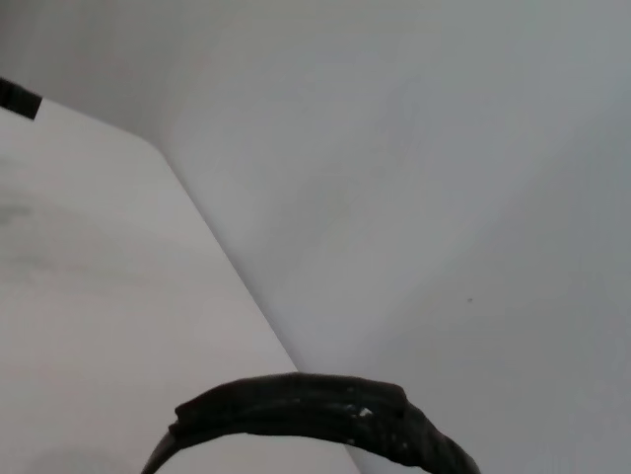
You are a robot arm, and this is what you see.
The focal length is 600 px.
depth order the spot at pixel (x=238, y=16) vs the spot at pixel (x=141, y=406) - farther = the spot at pixel (x=238, y=16)
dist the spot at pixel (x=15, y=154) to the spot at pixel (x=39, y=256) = 143 millimetres
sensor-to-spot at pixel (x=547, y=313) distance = 414 millimetres
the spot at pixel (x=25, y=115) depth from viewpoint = 435 millimetres
